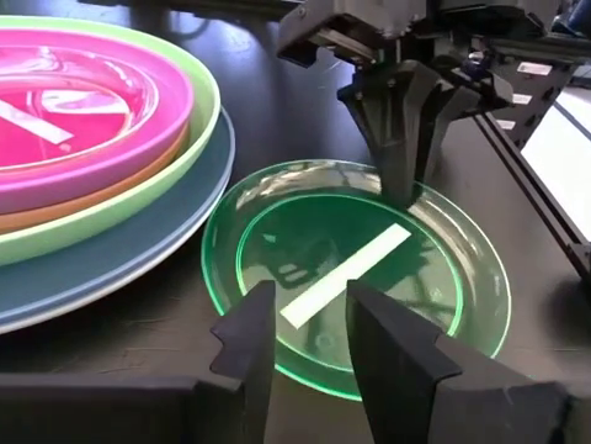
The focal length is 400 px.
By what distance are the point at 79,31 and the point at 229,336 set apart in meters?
0.270

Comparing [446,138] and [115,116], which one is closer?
[115,116]

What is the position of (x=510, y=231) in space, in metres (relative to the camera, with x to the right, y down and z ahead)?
(0.139, 0.006, 0.267)

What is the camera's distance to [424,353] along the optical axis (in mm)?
67

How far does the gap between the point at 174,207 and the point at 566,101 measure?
2813mm

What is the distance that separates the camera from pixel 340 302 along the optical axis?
0.199 metres

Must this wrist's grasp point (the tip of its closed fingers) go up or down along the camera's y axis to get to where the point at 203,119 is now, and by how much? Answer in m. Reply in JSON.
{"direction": "up", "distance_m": 0.078}

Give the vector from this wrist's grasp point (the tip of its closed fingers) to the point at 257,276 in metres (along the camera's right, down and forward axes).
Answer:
(-0.023, 0.007, 0.091)

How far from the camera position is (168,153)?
196mm

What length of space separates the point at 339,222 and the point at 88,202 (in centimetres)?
13.5

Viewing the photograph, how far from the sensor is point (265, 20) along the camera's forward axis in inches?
18.88

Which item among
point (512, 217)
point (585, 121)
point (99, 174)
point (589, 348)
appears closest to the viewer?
point (99, 174)

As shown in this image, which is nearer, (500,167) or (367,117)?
(367,117)

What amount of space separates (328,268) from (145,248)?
0.094 m

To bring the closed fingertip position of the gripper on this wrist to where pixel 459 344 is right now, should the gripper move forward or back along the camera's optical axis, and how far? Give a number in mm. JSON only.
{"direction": "back", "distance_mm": 40}

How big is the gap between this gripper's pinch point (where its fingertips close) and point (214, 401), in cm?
7.3

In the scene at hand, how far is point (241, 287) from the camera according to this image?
0.195 metres

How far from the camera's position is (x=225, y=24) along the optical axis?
17.74 inches

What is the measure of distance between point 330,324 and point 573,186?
6.316 ft

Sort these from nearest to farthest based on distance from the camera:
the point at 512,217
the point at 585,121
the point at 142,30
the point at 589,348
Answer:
the point at 589,348
the point at 512,217
the point at 142,30
the point at 585,121

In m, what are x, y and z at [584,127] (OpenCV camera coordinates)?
(1.509, -0.493, 2.166)

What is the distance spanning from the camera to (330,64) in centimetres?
41.4

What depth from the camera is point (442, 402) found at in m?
0.058

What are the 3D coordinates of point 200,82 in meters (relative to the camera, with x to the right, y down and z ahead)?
(-0.056, -0.082, 0.233)

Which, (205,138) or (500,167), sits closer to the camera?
(205,138)

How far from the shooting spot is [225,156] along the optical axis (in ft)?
0.737

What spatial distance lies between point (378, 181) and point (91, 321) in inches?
7.20
